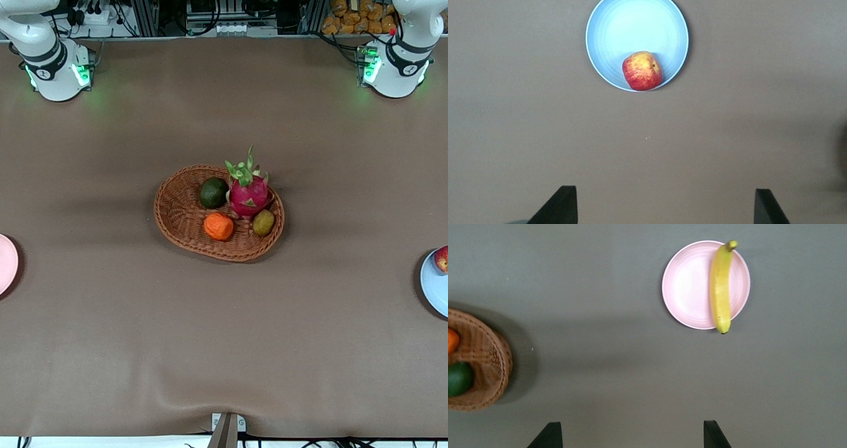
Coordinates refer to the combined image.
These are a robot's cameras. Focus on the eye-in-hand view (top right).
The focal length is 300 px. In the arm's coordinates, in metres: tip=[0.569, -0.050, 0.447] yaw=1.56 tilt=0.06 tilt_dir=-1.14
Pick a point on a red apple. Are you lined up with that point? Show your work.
Red apple: at (641, 71)
Where the gripper would land: (693, 97)
Offset right in the picture ≈ -0.088 m
Offset up in the picture ≈ 0.057 m
Picture right, in the arm's axes = (cos(yaw), sin(yaw)) = (cos(1.56), sin(1.56)) = (0.011, 1.000)
Picture up, in the arm's axes = (-sin(yaw), cos(yaw)) = (-1.000, 0.011)
Move = offset right × picture right + offset up × picture up = -0.088 × (0.011, 1.000) + 0.057 × (-1.000, 0.011) = (-0.058, -0.087) m
New position = tip + move = (0.569, -0.050) + (-0.058, -0.087) = (0.511, -0.137) m
Distance to move = √((-0.058)² + (-0.087)²) = 0.105 m
Lined up (within 0.02 m)? 0.105 ≥ 0.02, so no
